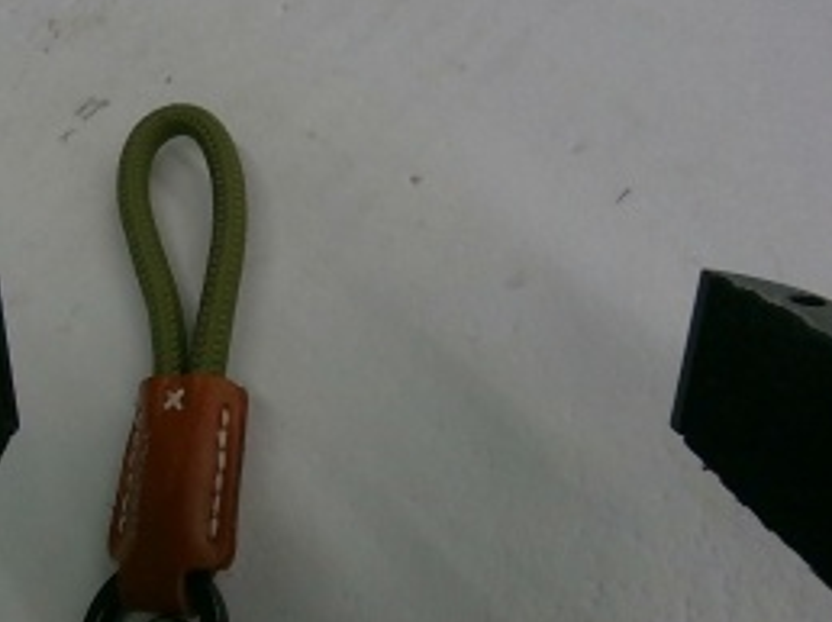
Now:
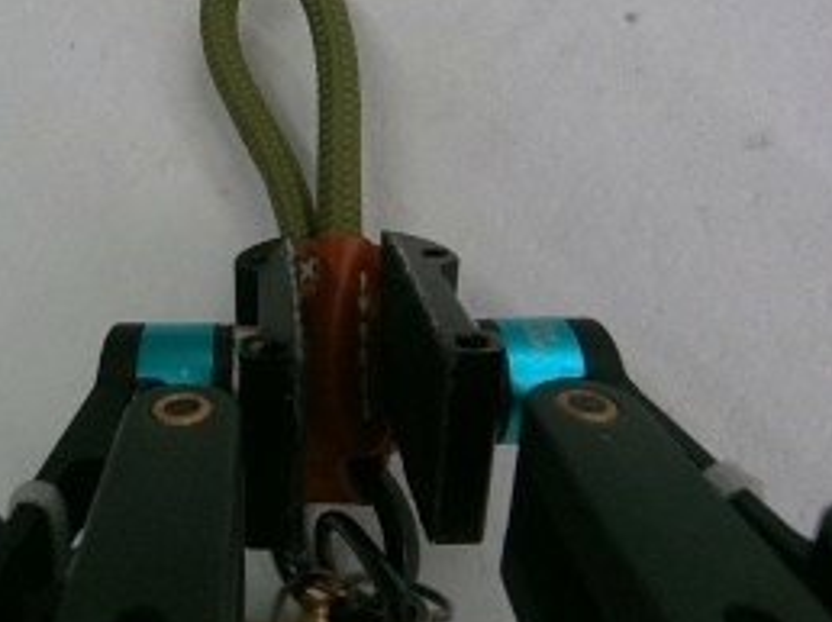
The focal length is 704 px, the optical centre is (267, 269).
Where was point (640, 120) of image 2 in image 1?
[422, 265]
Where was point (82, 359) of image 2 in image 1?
out of view
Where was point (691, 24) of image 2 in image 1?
[461, 186]
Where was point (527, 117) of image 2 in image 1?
[331, 263]
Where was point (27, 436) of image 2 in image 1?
out of view
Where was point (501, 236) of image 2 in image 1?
[309, 367]
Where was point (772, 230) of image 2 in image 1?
[527, 356]
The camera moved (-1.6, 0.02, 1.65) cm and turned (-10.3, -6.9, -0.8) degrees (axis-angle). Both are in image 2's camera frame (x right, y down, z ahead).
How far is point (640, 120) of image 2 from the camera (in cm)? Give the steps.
In image 1: (422, 265)
Lens distortion: small
Corrected for the turn = (422, 265) rotated by (10.3, 6.9, 0.8) degrees = (519, 137)
Parallax in x = 519 − 640 = -121 px
Pixels from centre = 519 − 267 = 252 px
Depth = (focal length × move right − pixels from centre × move ahead) / parallax = (704 × (-1.6) − 252 × 1.65) / (-121) = (-1126.4 − 415.8) / (-121) = -1542.2 / (-121) = 12.7 cm
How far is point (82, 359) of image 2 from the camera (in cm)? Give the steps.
In image 1: out of view, so can't triangulate
Depth ≈ 13.5 cm
